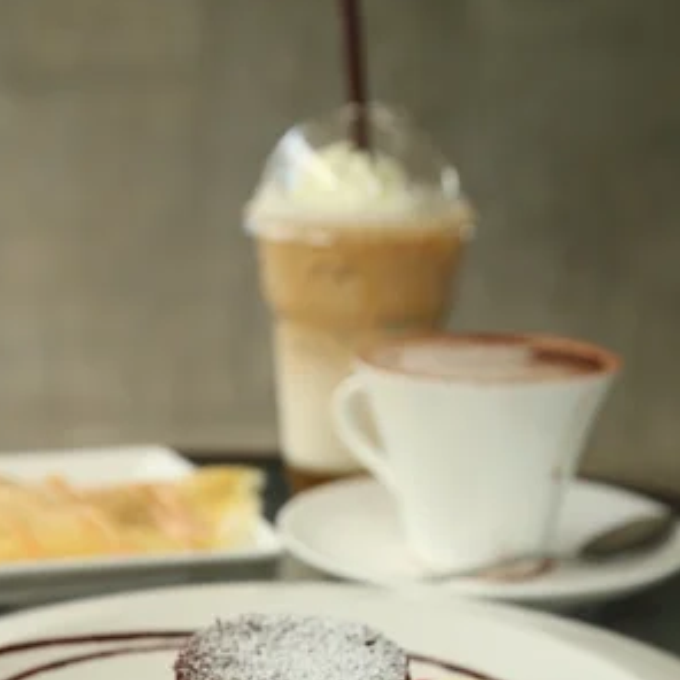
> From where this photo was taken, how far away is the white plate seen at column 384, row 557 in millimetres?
871mm
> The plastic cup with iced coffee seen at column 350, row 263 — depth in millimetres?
955mm
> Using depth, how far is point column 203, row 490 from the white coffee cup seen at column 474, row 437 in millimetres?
117mm
